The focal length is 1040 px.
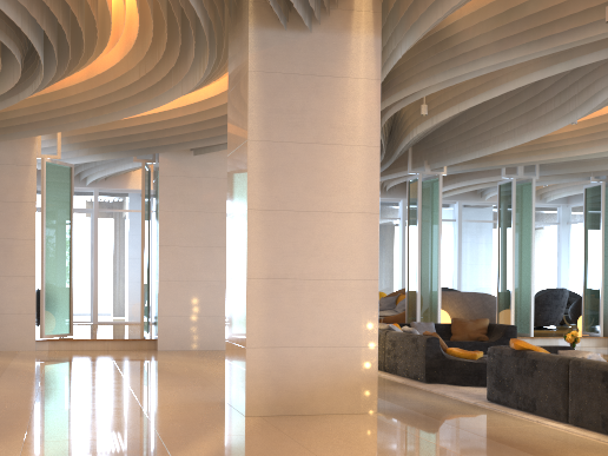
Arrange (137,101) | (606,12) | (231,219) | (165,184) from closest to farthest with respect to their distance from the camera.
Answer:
(606,12), (231,219), (137,101), (165,184)

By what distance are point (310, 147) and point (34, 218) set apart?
10.2 m

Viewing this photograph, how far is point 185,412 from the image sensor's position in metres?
9.69

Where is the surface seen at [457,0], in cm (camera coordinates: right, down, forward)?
(125, -184, 857)

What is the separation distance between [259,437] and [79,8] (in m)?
4.91

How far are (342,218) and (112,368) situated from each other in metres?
6.33

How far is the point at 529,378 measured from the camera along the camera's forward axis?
954cm

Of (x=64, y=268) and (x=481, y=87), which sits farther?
(x=64, y=268)

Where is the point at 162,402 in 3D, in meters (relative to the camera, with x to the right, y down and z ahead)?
(-1.43, 1.76, 10.57)

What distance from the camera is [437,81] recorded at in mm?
11877

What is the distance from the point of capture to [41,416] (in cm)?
942

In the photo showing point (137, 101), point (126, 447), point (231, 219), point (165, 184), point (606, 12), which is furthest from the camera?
point (165, 184)

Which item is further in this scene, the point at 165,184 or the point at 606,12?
the point at 165,184

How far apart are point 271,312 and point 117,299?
17294mm

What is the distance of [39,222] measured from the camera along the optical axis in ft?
85.1

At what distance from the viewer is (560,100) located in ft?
46.1

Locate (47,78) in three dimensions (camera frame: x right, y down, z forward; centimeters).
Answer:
(-305, -178, 1292)

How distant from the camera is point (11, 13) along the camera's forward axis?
9.49 meters

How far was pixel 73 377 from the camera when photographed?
43.8ft

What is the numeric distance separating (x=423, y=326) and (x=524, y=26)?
302 inches

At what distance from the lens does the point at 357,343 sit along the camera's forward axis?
31.8 feet

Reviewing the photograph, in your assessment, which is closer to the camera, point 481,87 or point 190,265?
point 481,87

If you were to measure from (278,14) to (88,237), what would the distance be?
1785 cm
